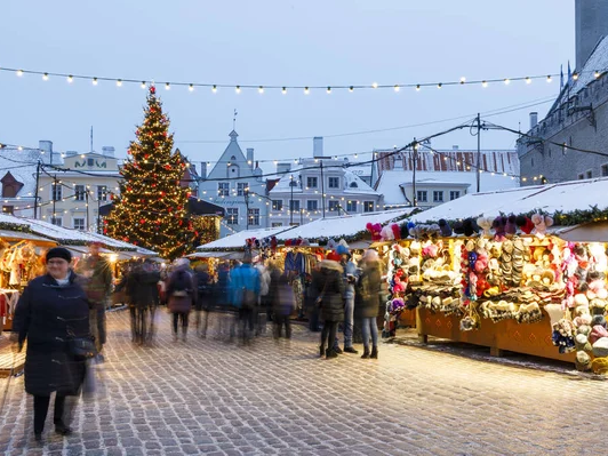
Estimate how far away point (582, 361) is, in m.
10.633
